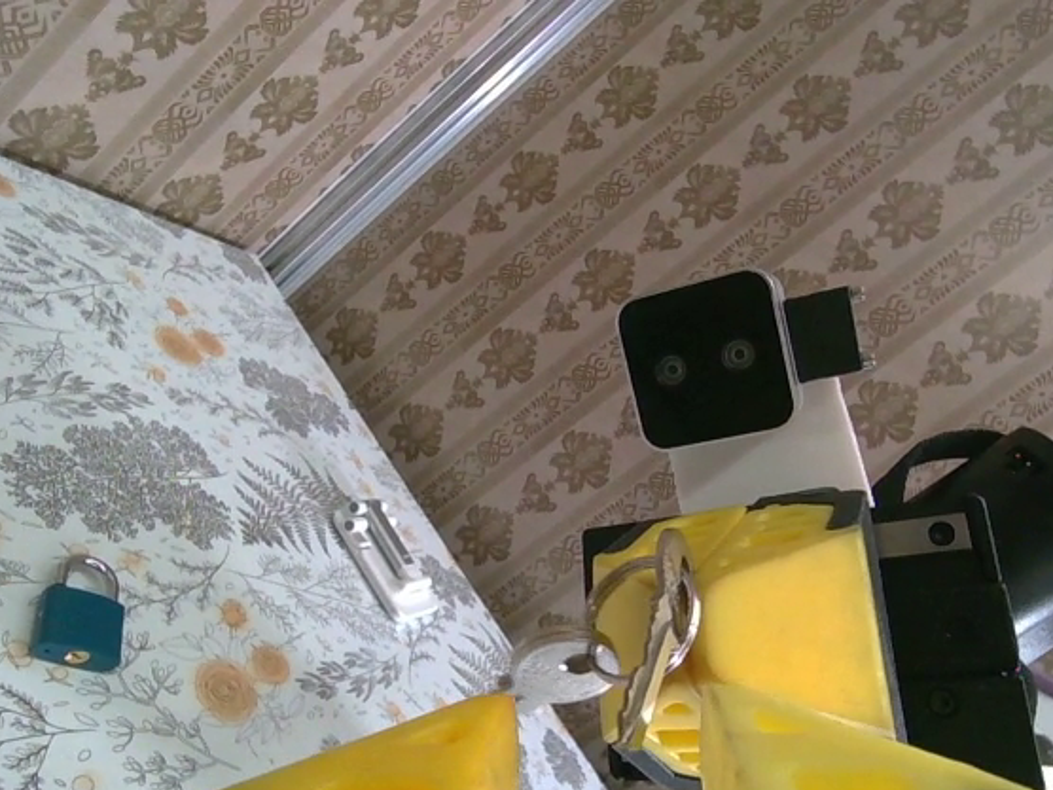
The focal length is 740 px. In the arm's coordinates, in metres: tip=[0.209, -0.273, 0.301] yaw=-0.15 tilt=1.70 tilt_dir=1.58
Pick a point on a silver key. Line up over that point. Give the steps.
Silver key: at (648, 654)
Where the gripper would land: below the picture
Offset right in the picture ~ 0.002 m
Offset up in the picture ~ 0.018 m
Picture right, in the arm's axes = (cos(yaw), sin(yaw)) = (cos(-0.15), sin(-0.15)) = (0.989, -0.149)
Picture up, in the arm's axes = (-sin(yaw), cos(yaw)) = (0.149, 0.989)
Move = offset right * picture right + offset up * picture up = 0.002 * (0.989, -0.149) + 0.018 * (0.149, 0.989) = (0.005, 0.018) m
Goal = tip + move = (0.209, -0.273) + (0.005, 0.018) = (0.214, -0.255) m
Length of the move = sqrt(0.005**2 + 0.018**2) = 0.019 m
Already lined up (within 0.02 m)? 0.019 < 0.02, so yes
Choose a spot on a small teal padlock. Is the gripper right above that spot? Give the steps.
Small teal padlock: at (74, 626)
Where the gripper would land: below the picture
Offset right in the picture ~ -0.083 m
Offset up in the picture ~ 0.233 m
Picture right, in the arm's axes = (cos(yaw), sin(yaw)) = (cos(-0.15), sin(-0.15)) = (0.989, -0.149)
Picture up, in the arm's axes = (-sin(yaw), cos(yaw)) = (0.149, 0.989)
Move = offset right * picture right + offset up * picture up = -0.083 * (0.989, -0.149) + 0.233 * (0.149, 0.989) = (-0.047, 0.243) m
Goal = tip + move = (0.209, -0.273) + (-0.047, 0.243) = (0.162, -0.030) m
Length of the move = sqrt((-0.047)**2 + 0.243**2) = 0.248 m
Lined up (within 0.02 m)? 0.248 >= 0.02, so no
